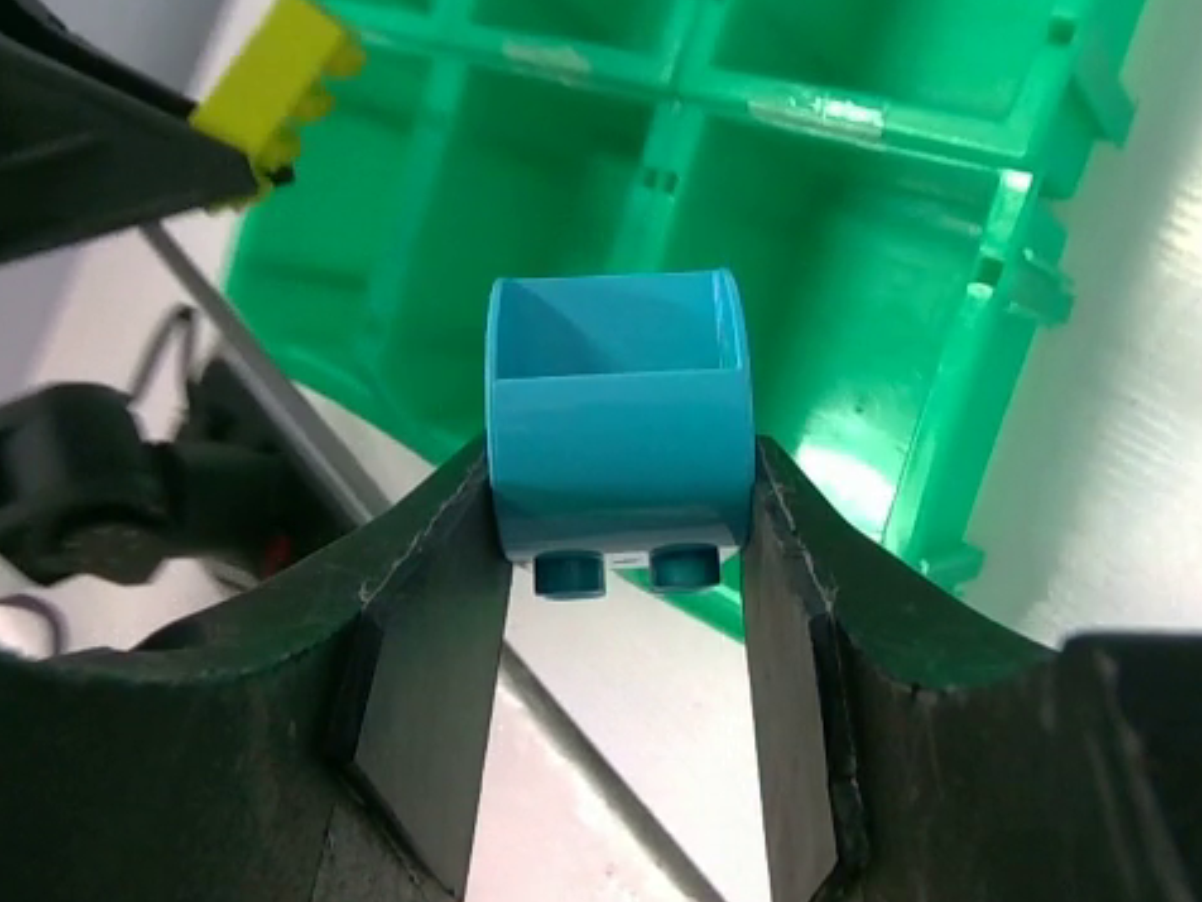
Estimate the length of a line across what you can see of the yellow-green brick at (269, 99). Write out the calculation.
Physical size ≈ 4.4 cm
Endpoints: (234, 148), (332, 16)
Apparent size = √((332 - 234)² + (148 - 16)²) = 164 px
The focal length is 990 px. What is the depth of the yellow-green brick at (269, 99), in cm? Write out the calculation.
Depth = focal length · physical size / apparent size = 990 · 4.4 / 164 = 26.6 cm
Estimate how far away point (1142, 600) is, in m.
0.30
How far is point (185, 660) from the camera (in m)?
0.07
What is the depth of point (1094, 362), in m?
0.32
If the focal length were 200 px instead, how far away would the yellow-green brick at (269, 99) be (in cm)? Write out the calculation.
Depth = focal length · physical size / apparent size = 200 · 4.4 / 164 = 5.4 cm
